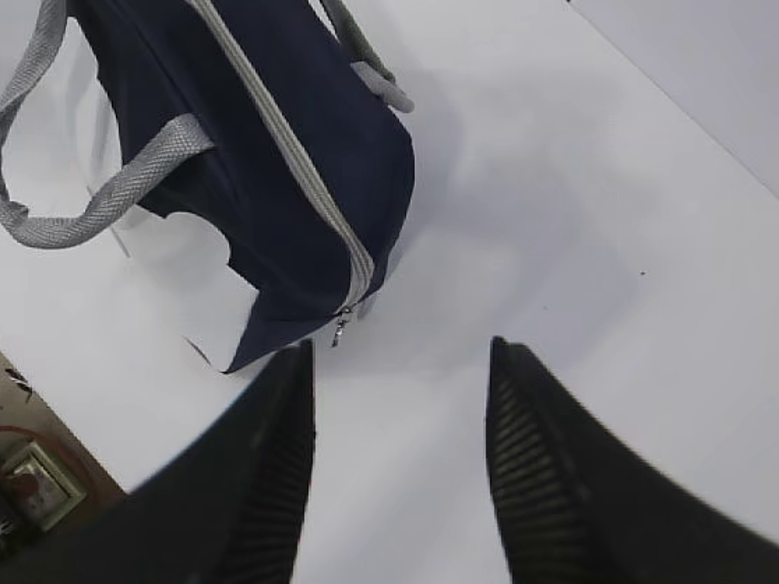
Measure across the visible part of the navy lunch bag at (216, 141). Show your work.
Real size ≈ 22.1 cm
Edges: (9, 82), (410, 196)
Apparent size = sqrt((410 - 9)^2 + (196 - 82)^2) = 417 px
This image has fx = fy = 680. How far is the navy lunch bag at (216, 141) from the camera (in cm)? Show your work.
Distance from the camera = focal length * real size / apparent size = 680 * 22.1 / 417 = 36.0 cm
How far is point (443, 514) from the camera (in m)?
0.476
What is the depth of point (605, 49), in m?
0.691
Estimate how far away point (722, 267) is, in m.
0.626
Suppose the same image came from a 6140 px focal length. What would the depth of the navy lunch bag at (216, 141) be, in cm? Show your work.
Distance from the camera = focal length * real size / apparent size = 6140 * 22.1 / 417 = 325.4 cm
